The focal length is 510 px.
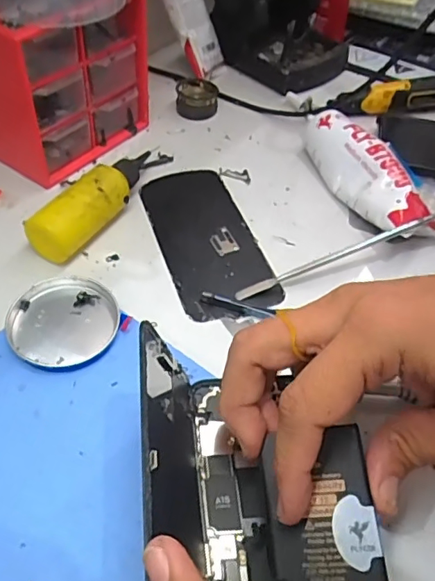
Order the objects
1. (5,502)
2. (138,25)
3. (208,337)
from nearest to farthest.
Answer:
(5,502) < (208,337) < (138,25)

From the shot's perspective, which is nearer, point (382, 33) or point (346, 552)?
point (346, 552)

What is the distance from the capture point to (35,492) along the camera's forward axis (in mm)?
245

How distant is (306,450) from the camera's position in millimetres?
208

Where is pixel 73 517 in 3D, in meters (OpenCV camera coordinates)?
(-0.067, 0.105, 0.238)

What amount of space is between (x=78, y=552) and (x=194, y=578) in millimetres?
99

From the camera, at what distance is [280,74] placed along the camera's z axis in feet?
1.651

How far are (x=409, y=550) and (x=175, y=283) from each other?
195 millimetres

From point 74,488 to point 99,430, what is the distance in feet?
0.100

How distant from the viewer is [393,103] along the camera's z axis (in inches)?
19.17

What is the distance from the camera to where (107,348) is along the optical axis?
0.980 feet

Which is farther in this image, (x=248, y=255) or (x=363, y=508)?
(x=248, y=255)

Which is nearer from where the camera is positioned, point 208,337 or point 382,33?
point 208,337

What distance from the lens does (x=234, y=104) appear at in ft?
1.628

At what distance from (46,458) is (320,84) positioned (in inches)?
17.31

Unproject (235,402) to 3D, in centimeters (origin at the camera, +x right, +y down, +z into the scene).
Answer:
(0.8, 5.0, 23.1)

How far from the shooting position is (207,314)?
12.89 inches

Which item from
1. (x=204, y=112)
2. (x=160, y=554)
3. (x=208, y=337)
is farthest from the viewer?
(x=204, y=112)

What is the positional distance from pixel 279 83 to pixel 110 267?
0.280 meters

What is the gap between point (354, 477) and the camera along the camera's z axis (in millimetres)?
225

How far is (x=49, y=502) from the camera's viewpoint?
24.2cm

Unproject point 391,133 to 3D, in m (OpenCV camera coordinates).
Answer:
(0.151, -0.138, 0.458)

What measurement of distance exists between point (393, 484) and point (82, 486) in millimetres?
141
